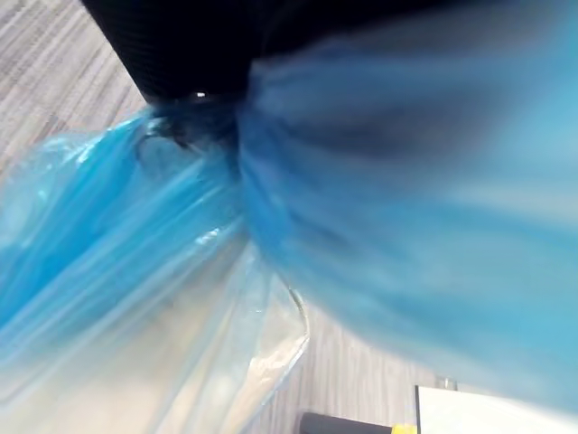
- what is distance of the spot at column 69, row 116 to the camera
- I'd say 0.540 metres.
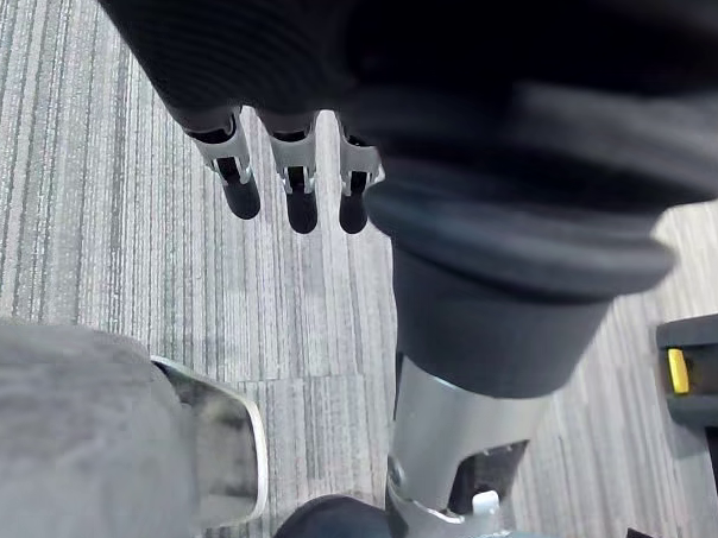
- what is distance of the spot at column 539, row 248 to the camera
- I'd say 0.061 metres.
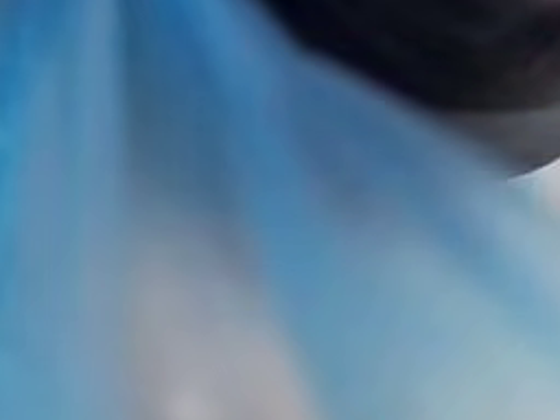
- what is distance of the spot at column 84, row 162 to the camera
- I'd say 0.117 metres.
